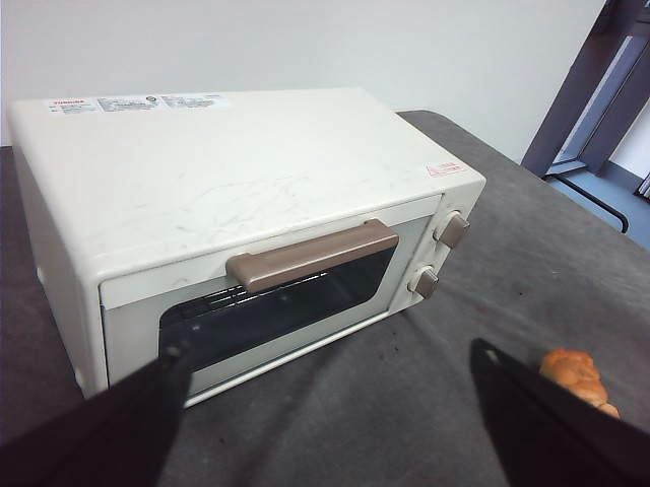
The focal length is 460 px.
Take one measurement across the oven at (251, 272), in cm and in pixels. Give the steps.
True size ≈ 26.7 cm
Endpoints: (244, 93), (256, 375)
Size in pixels = sqrt((256 - 244)^2 + (375 - 93)^2) = 282 px
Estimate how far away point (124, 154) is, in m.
0.32
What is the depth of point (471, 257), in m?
0.71
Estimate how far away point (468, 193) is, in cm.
44.6
